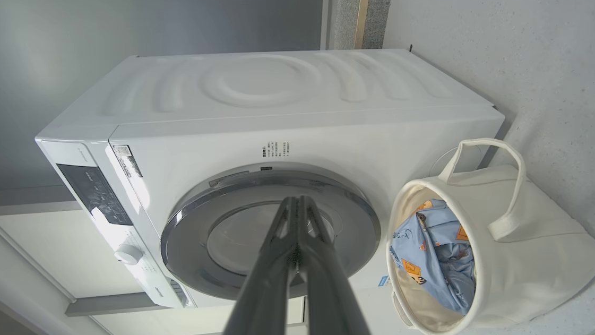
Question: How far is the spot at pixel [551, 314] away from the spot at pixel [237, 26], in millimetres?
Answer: They're about 1340 mm apart.

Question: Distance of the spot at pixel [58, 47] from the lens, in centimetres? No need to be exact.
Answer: Roughly 106 cm from the viewpoint.

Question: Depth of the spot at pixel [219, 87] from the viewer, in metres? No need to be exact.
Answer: Approximately 0.55 m.

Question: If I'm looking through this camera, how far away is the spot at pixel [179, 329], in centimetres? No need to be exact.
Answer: I'd estimate 210 cm.

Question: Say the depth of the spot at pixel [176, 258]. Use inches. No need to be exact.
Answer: Roughly 22 in.

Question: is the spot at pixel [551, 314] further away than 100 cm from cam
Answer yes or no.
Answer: no

